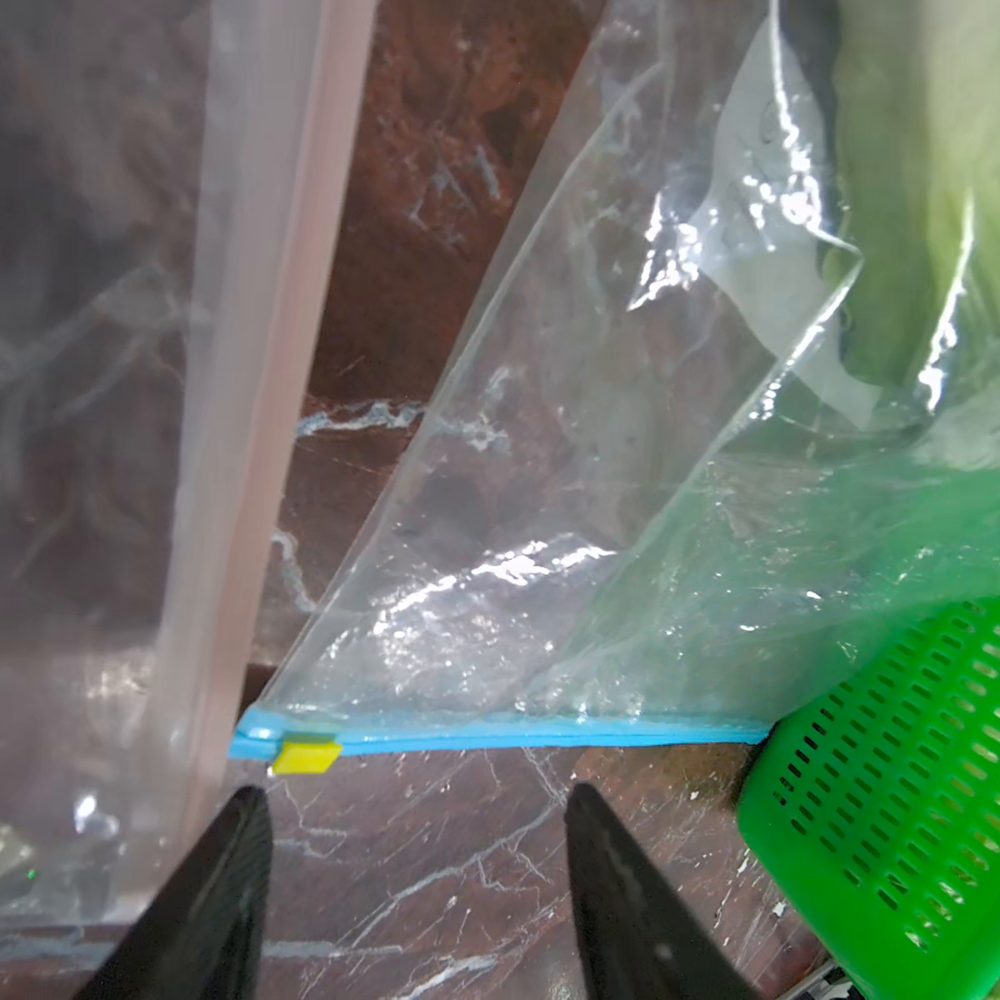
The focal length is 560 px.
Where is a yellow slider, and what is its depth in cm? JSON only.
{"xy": [305, 757], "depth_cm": 12.7}
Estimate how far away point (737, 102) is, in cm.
12.6
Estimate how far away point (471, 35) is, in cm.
9.7
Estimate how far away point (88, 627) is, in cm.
10.1
